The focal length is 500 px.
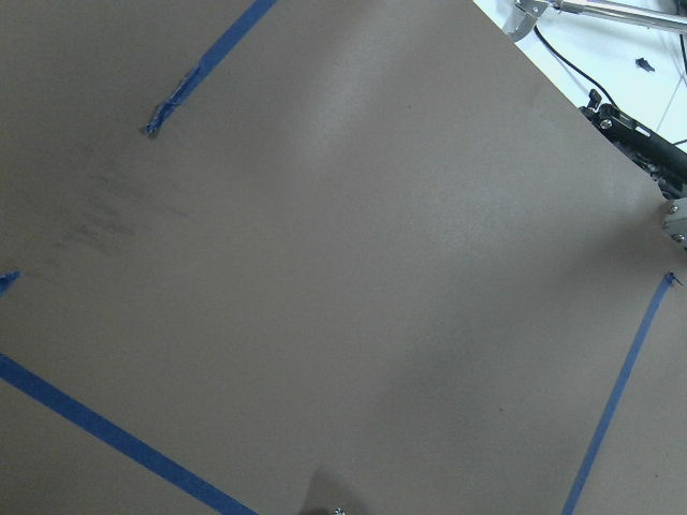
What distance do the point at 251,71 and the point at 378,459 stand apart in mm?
266

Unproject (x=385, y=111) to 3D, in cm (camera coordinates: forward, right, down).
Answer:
(35.9, 3.0, -10.8)

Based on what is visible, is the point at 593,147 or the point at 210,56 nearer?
the point at 210,56

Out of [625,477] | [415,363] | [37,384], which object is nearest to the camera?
[37,384]

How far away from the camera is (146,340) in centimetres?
28.2

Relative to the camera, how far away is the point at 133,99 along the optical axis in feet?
0.972

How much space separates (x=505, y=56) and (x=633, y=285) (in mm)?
223

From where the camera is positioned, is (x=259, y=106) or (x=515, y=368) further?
(x=515, y=368)

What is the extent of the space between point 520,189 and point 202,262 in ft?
0.822

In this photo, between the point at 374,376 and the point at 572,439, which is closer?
the point at 374,376

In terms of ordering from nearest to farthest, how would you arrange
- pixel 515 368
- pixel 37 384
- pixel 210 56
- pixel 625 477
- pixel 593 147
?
pixel 37 384 < pixel 210 56 < pixel 515 368 < pixel 625 477 < pixel 593 147

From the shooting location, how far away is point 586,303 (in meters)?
0.406

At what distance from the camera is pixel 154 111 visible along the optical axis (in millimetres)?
300

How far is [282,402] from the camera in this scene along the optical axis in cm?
30.6

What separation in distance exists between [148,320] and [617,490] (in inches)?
14.81

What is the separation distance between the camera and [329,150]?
0.339 m

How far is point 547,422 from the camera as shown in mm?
376

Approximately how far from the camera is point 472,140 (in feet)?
1.261

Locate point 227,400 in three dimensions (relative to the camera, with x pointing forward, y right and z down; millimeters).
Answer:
(294, -69, 83)

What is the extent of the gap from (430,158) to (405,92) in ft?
0.169

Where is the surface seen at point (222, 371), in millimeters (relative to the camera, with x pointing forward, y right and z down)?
(295, -72, 66)

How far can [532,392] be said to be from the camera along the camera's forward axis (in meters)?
0.375

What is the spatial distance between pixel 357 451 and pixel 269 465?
57 millimetres
